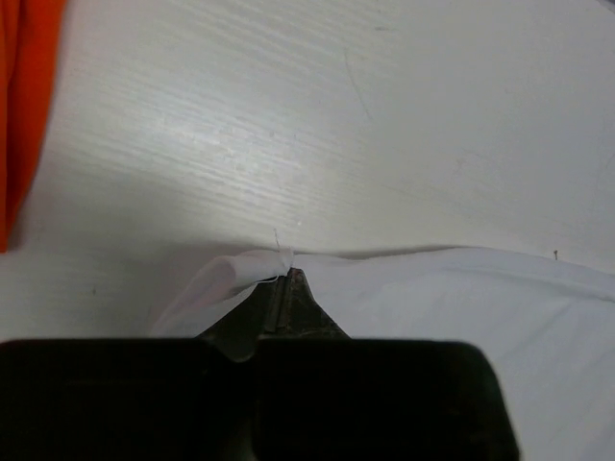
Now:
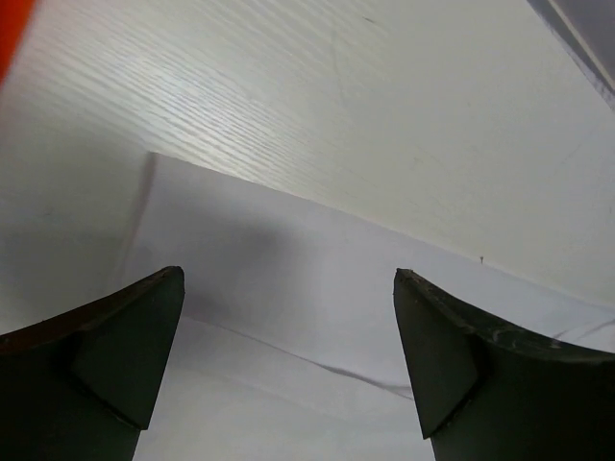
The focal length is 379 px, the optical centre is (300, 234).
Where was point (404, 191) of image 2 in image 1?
[450, 196]
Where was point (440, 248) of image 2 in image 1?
[502, 248]
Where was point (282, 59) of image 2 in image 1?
[298, 88]
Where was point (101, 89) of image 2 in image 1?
[124, 159]
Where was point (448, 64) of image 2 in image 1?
[472, 54]
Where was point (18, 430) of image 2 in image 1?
on the gripper
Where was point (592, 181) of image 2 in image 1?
out of view
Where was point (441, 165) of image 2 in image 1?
[486, 160]
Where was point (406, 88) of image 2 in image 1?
[433, 89]
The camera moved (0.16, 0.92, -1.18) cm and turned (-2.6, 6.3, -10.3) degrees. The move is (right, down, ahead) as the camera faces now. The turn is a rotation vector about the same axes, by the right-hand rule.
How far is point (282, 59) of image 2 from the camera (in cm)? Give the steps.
Same point in image 1: (298, 88)
Lens distortion: small
Corrected for the turn = (298, 88) rotated by (2.6, -6.3, 10.3) degrees = (284, 66)
Parallax in y = 66 - 59 = 7 px, too small to triangulate
Estimated depth ≈ 19.6 cm
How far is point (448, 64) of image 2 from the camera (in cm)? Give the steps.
Same point in image 1: (472, 54)
Lens distortion: small
Corrected for the turn = (472, 54) rotated by (2.6, -6.3, 10.3) degrees = (457, 71)
Parallax in x = 457 - 448 = 9 px, too small to triangulate
Estimated depth ≈ 24.1 cm
